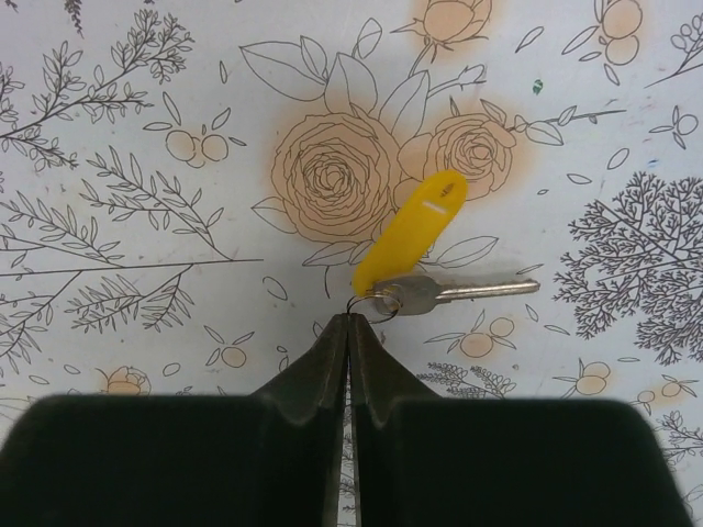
- With a dark bar growing down from the image's top, would the yellow plastic tag located at [435, 202] stay uncovered longer than the plain silver key located at [413, 293]?
- no
- Ranking the objects by how close they appear to the image's bottom edge, closest first, does the yellow plastic tag located at [435, 202] rank above the plain silver key located at [413, 293]?
- no
